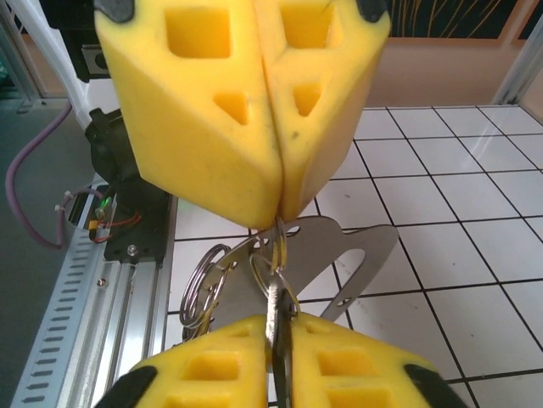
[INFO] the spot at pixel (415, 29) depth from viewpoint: 0.648 meters
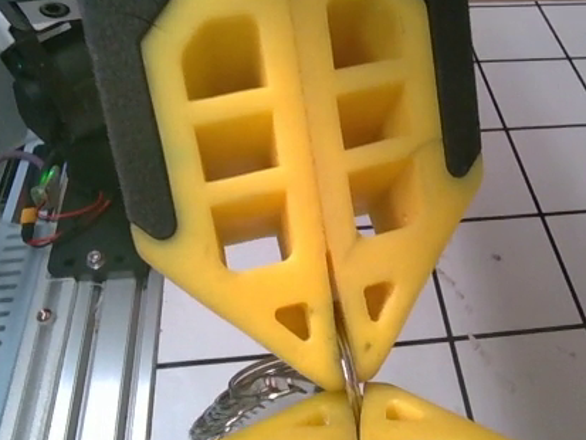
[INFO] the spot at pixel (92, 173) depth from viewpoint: 0.425 meters
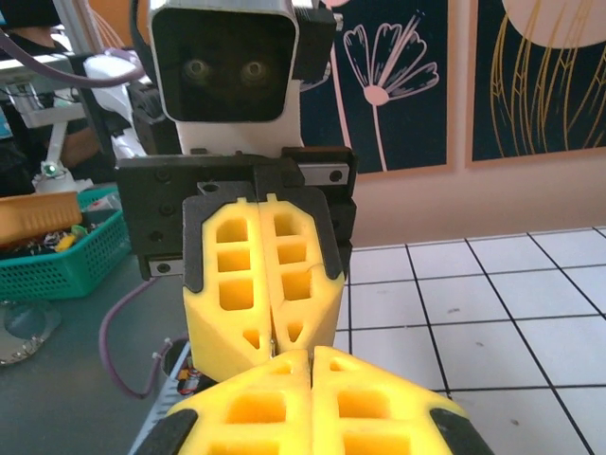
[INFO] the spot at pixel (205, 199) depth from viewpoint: 0.132 meters
